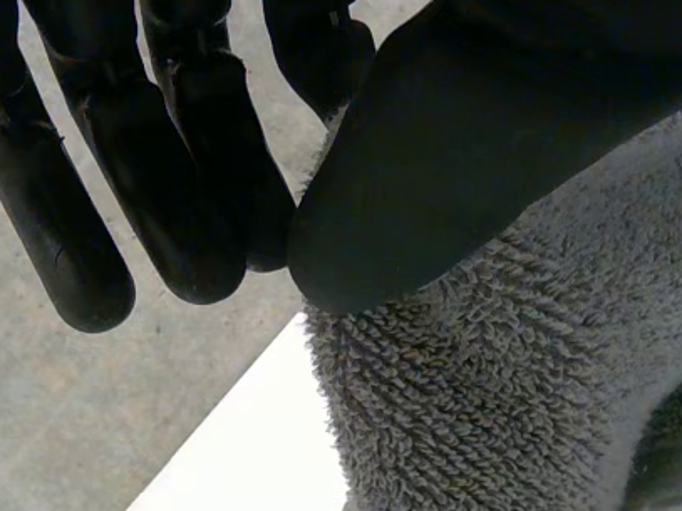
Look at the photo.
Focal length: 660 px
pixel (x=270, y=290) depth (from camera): 70.7 cm.
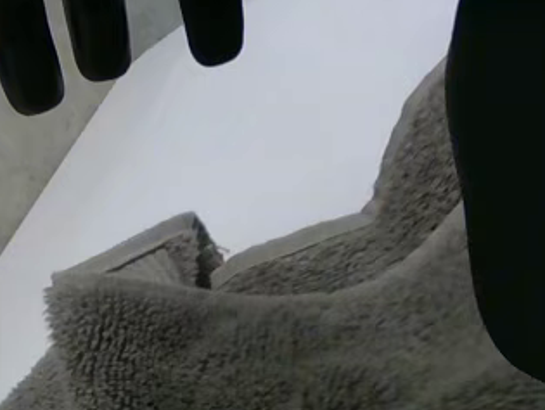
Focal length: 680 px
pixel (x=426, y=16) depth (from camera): 37.7 cm.
